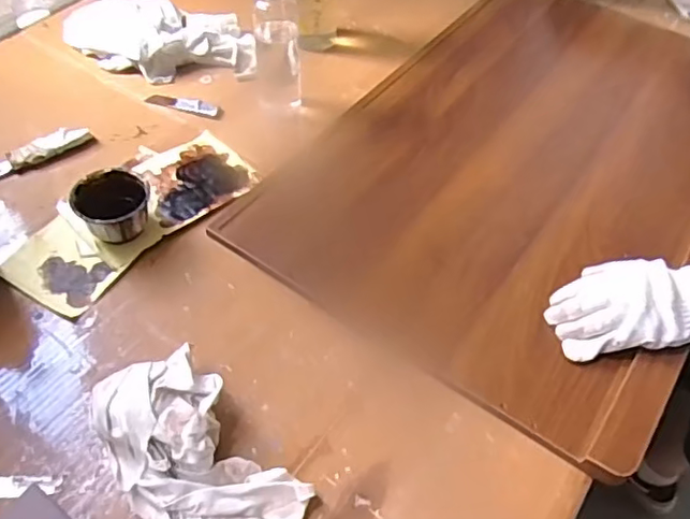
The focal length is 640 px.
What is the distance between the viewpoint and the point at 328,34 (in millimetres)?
1022

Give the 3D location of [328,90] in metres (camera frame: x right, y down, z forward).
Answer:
(-0.023, -0.243, 0.916)

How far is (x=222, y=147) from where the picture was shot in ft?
2.766

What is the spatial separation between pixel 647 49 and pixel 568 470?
0.739 metres

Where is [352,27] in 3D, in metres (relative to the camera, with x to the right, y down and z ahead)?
(0.012, -0.380, 1.043)

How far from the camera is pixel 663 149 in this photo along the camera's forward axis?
0.845 meters

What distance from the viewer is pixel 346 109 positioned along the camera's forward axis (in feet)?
2.943

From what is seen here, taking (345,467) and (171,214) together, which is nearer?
(345,467)

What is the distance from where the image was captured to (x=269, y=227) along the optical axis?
728 millimetres

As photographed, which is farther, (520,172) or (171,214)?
(520,172)

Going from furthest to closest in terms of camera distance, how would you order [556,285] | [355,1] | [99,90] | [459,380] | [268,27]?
1. [355,1]
2. [99,90]
3. [268,27]
4. [556,285]
5. [459,380]

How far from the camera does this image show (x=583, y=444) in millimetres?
577

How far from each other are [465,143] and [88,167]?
1.611 ft

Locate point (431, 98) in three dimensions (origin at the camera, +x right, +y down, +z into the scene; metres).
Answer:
(0.124, -0.230, 0.909)

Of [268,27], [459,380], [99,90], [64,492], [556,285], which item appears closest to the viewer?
[64,492]

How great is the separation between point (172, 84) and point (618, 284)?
65.8 cm

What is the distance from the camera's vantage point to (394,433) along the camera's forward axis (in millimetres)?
591

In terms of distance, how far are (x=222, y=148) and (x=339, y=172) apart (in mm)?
178

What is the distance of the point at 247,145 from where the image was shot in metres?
0.850

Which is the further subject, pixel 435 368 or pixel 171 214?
pixel 171 214

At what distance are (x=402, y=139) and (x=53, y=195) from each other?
444 mm

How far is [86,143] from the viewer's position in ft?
2.734

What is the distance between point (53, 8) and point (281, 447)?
868 millimetres
